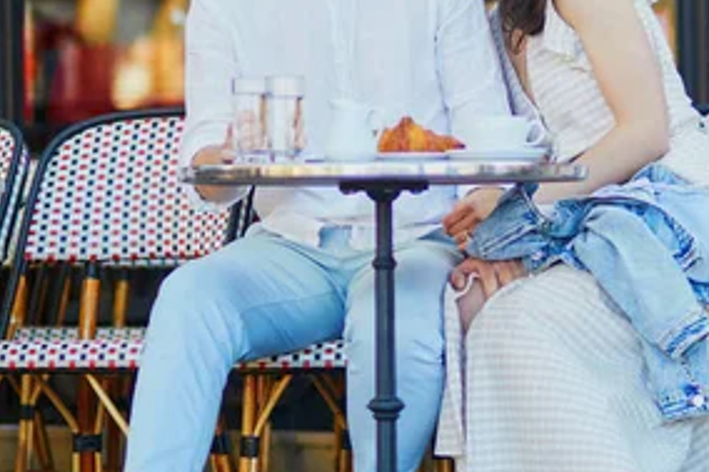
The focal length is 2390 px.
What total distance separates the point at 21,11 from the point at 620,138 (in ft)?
9.83

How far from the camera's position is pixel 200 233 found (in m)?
5.35

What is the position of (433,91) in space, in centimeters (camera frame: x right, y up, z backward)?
(15, 28, -460)

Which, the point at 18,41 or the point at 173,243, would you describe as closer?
the point at 173,243

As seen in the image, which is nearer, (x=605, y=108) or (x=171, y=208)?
(x=605, y=108)

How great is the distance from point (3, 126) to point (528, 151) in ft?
6.86

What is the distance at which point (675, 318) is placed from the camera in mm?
4158

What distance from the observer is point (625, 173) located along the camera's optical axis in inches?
170

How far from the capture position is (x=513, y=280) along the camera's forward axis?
4.32m

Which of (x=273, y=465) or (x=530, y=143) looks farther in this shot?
(x=273, y=465)

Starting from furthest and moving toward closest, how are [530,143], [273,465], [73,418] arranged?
[273,465]
[73,418]
[530,143]

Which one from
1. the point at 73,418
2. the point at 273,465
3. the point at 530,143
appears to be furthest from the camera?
the point at 273,465

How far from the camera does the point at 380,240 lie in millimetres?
4132

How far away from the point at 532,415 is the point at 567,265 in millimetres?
297

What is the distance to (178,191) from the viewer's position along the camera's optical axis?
17.7 feet

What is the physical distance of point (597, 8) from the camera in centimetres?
435

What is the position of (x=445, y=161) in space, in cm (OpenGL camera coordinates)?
(15, 12, -393)

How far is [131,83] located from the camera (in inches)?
289

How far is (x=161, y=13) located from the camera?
7.43 meters

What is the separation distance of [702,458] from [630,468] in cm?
33

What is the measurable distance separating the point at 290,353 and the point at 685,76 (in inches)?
81.2

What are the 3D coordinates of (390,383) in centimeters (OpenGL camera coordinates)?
(6, -25, -413)

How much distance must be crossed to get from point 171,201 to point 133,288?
131cm
